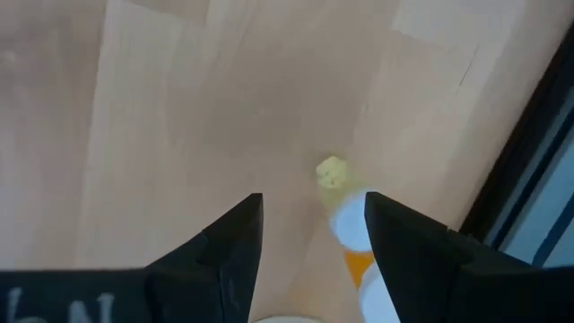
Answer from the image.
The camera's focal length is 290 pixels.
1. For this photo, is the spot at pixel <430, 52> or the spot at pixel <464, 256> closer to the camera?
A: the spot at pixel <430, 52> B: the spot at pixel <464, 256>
B: the spot at pixel <464, 256>
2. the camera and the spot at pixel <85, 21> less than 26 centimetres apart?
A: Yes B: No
A: Yes
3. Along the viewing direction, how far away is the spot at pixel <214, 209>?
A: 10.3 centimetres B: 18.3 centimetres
B: 18.3 centimetres
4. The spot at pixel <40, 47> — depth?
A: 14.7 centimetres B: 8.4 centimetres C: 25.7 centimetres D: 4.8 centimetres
A: 14.7 centimetres
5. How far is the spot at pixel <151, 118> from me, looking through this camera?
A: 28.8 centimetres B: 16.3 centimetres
B: 16.3 centimetres
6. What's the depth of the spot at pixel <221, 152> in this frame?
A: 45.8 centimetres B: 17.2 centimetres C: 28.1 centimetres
B: 17.2 centimetres
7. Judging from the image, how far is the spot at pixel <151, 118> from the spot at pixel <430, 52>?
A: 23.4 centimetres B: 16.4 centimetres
B: 16.4 centimetres
